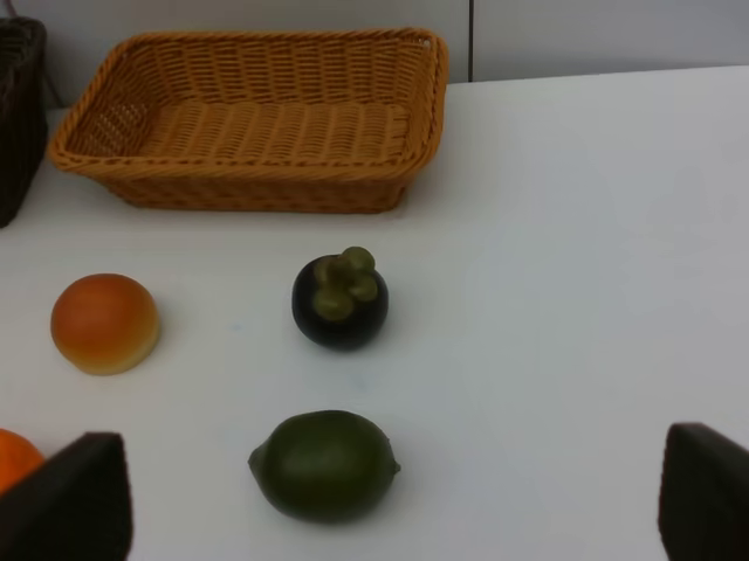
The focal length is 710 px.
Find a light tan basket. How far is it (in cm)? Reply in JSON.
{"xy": [212, 122], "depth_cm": 66.3}
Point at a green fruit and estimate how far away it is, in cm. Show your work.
Pixel: (325, 466)
Opposite edges: (281, 511), (370, 422)
Apparent size = sqrt((370 - 281)**2 + (511 - 422)**2) = 126 px
Real size ~ 6.4 cm
Distance = focal length * real size / apparent size = 710 * 6.4 / 126 = 36.1 cm
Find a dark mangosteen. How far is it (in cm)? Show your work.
Pixel: (339, 298)
Opposite edges: (293, 317), (386, 286)
Apparent size = sqrt((386 - 293)**2 + (317 - 286)**2) = 98 px
Real size ~ 6.2 cm
Distance = focal length * real size / apparent size = 710 * 6.2 / 98 = 44.9 cm
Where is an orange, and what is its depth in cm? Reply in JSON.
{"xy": [21, 458], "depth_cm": 38.2}
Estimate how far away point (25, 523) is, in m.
0.09
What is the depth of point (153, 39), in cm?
64.8
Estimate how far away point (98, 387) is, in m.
0.47
